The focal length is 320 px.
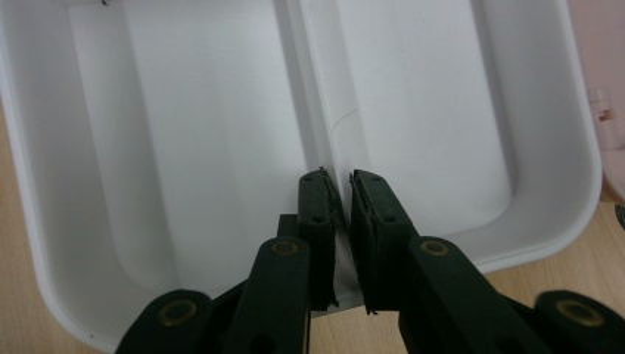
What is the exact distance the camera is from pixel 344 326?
0.703ft

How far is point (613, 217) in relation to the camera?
0.24 m

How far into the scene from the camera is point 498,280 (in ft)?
0.75

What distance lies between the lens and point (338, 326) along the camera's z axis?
0.21 m

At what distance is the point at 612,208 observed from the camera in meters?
0.24

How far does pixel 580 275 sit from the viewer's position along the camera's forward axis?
236 mm
